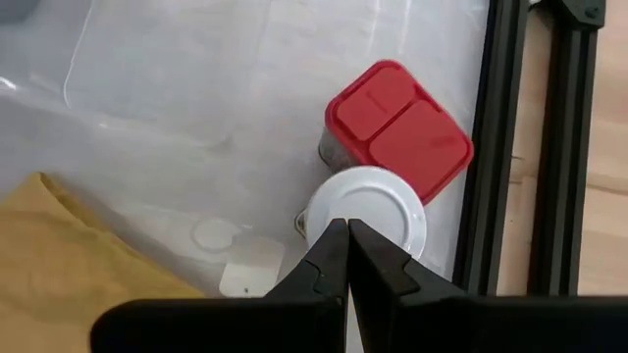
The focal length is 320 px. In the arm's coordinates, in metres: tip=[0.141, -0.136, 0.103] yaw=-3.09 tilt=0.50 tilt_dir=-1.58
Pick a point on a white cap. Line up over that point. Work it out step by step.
White cap: at (365, 194)
Where the gripper would land: (330, 227)
Gap right in the picture: about 0.008 m
Gap up in the picture: about 0.015 m
Picture right, in the arm's axes = (cos(yaw), sin(yaw)) = (cos(-3.09), sin(-3.09)) = (-0.999, -0.052)
Picture up, in the arm's axes = (-sin(yaw), cos(yaw)) = (0.052, -0.999)
Move = gap right * picture right + gap up * picture up = 0.008 * (-0.999, -0.052) + 0.015 * (0.052, -0.999) = (-0.007, -0.015) m
New position = tip + move = (0.141, -0.136) + (-0.007, -0.015) = (0.134, -0.151) m
Distance to move = sqrt((-0.007)^2 + (-0.015)^2) = 0.017 m
Already lined up (within 0.02 m)? 0.017 < 0.02, so yes
